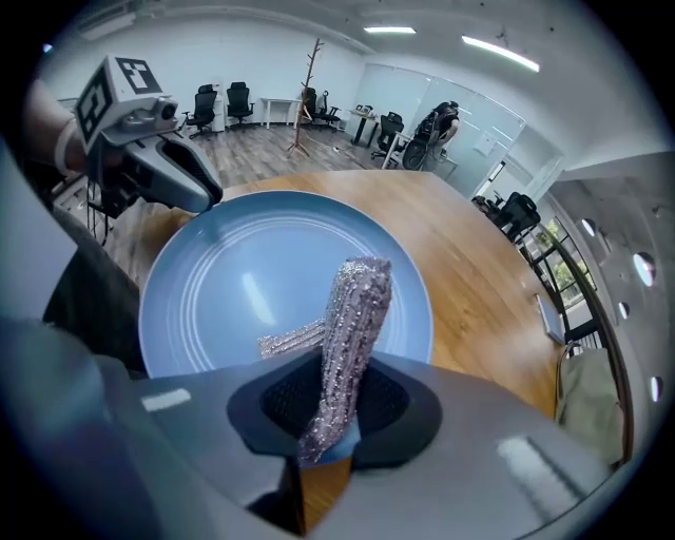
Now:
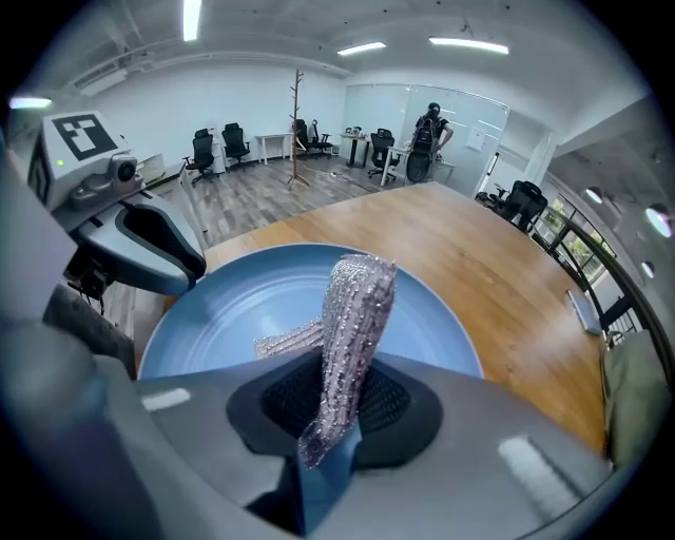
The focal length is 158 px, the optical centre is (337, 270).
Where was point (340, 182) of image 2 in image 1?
[341, 158]
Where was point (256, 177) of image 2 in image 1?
[256, 140]
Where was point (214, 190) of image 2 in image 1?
[210, 148]
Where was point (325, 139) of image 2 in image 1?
[333, 112]
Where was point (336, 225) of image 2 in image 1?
[330, 187]
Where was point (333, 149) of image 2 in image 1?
[340, 123]
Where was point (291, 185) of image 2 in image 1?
[291, 153]
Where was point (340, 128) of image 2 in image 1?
[351, 103]
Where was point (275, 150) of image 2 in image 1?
[280, 115]
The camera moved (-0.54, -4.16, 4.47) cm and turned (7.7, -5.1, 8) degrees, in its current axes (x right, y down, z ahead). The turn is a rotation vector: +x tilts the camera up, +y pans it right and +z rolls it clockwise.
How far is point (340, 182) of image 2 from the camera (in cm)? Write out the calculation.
Match in image 1: (341, 158)
Lens distortion: too large to triangulate
Depth ≈ 267.3 cm
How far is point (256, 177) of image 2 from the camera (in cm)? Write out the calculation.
Match in image 1: (256, 140)
Lens distortion: too large to triangulate
Depth ≈ 267.0 cm
